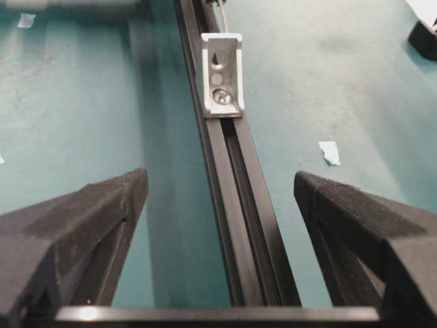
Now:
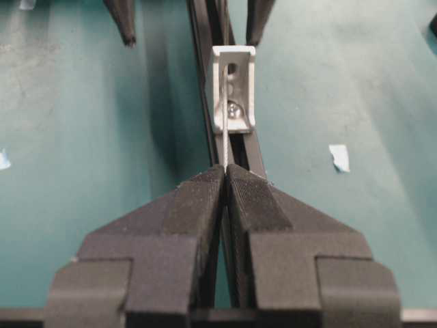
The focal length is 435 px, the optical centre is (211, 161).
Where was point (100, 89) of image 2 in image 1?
[94, 94]
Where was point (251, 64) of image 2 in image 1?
[238, 50]
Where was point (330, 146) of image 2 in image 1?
[320, 142]
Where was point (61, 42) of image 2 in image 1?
[57, 54]
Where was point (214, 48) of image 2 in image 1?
[202, 35]
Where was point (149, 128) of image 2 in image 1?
[142, 128]
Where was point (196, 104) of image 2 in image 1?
[188, 106]
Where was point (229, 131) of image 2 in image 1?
[219, 115]
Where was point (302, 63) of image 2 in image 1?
[289, 71]
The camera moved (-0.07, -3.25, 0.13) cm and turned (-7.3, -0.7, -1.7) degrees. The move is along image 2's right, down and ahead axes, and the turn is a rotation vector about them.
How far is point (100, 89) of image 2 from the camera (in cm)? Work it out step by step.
Match in image 1: (94, 94)
Lens distortion: small
Corrected for the turn = (94, 94) rotated by (7.3, 0.7, 1.7) degrees = (99, 33)
Shift in y = 33 - 89 = -56 px
Pixels from centre = 33 - 161 = -128 px
Depth = (focal length · move down - pixels from centre · move ahead) / shift = (435 · (-3.25) - (-128) · 0.13) / (-56) = (-1413.75 - (-16.64)) / (-56) = -1397.11 / (-56) = 24.9 cm
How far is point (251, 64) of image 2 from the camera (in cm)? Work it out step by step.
Match in image 1: (238, 50)
Lens distortion: small
Corrected for the turn = (238, 50) rotated by (7.3, 0.7, 1.7) degrees = (249, -10)
Shift in y = -10 - 64 = -74 px
Pixels from centre = -10 - 161 = -171 px
Depth = (focal length · move down - pixels from centre · move ahead) / shift = (435 · (-3.25) - (-171) · 0.13) / (-74) = (-1413.75 - (-22.23)) / (-74) = -1391.52 / (-74) = 18.8 cm
